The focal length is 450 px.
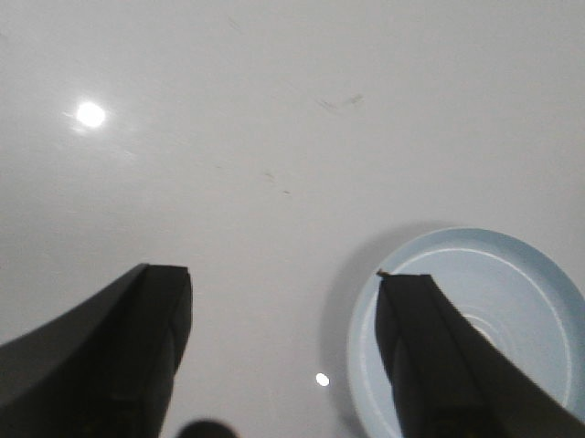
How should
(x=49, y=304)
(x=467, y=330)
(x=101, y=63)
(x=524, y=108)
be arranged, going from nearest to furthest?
(x=467, y=330)
(x=49, y=304)
(x=101, y=63)
(x=524, y=108)

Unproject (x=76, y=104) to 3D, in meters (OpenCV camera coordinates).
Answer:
(-0.160, -0.070, 0.333)

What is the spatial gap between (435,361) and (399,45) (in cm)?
33.0

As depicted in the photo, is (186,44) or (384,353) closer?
(384,353)

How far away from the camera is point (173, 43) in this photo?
347 mm

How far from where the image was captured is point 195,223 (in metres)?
0.327

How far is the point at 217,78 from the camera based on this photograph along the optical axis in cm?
34.7

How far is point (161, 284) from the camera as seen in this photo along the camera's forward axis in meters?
0.104

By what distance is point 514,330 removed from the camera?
336 mm

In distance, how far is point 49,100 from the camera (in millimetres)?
331

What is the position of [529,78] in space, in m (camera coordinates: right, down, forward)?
(0.196, -0.100, 0.374)

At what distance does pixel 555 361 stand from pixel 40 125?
0.416m

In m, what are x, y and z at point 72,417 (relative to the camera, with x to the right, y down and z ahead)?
(-0.034, 0.034, 0.071)

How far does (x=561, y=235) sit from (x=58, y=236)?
376 mm

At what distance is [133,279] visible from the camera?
103 mm

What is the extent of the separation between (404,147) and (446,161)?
0.116 ft

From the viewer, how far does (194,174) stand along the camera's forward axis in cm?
33.3

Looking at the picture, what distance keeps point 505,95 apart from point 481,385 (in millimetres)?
347

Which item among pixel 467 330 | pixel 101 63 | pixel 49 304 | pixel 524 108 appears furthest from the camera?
pixel 524 108

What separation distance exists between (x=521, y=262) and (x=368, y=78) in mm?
184

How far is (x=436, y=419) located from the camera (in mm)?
72

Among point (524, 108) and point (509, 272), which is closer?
point (509, 272)
